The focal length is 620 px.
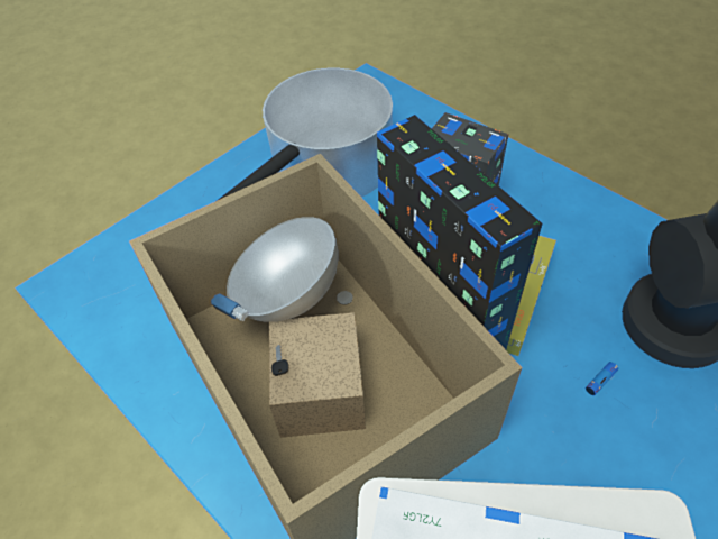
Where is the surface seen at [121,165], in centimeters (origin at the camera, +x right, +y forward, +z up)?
(-93.0, 241.6, 40.7)

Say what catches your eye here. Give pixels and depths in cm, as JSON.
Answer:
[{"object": "plug", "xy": [229, 307], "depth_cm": 70.6}, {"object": "battery", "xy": [601, 378], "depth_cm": 75.6}, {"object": "box", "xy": [316, 375], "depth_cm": 68.6}]

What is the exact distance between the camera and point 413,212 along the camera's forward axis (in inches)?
25.78

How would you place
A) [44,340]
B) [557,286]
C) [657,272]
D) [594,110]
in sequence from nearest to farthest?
[657,272], [557,286], [44,340], [594,110]

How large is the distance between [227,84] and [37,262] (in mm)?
1119

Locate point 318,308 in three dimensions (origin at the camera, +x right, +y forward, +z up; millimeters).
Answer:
(-57, 851, -53)

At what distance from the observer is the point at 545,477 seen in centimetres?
69.8

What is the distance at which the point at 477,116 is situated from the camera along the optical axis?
2.518m

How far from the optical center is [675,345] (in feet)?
2.484

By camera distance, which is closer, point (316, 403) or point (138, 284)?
point (316, 403)

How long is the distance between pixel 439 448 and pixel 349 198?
31.1cm

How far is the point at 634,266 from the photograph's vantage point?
0.878m

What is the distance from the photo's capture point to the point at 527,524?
1.309 feet

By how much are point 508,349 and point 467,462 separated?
0.158 meters

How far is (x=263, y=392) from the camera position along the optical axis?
77.5 centimetres

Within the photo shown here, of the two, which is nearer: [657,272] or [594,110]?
[657,272]

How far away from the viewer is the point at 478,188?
58.3cm

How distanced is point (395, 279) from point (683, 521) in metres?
0.395
